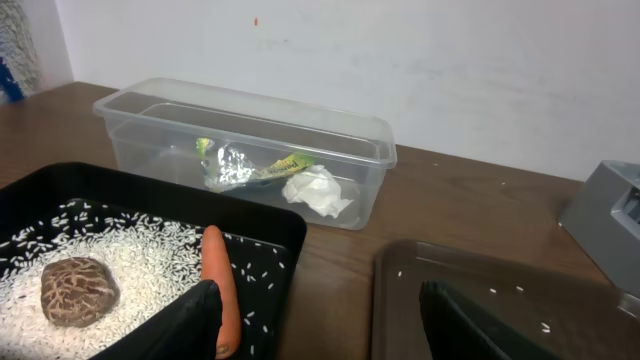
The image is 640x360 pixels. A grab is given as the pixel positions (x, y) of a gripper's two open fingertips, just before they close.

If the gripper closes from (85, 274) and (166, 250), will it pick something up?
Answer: No

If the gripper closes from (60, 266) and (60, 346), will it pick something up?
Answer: Yes

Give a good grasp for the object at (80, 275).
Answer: [[24, 316], [125, 281]]

